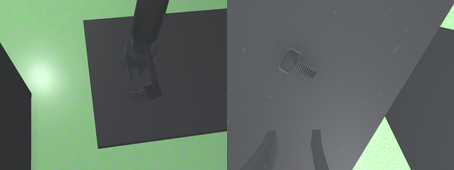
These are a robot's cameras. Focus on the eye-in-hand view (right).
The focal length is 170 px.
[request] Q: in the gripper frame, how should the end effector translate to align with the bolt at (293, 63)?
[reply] In the plane normal to the approach direction, the tool must move to align with the bolt at (293, 63) by 14 mm left and 35 mm up.
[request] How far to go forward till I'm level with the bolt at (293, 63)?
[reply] Projected onto the approach axis, the distance from the fingertips to the bolt at (293, 63) comes to 88 mm.
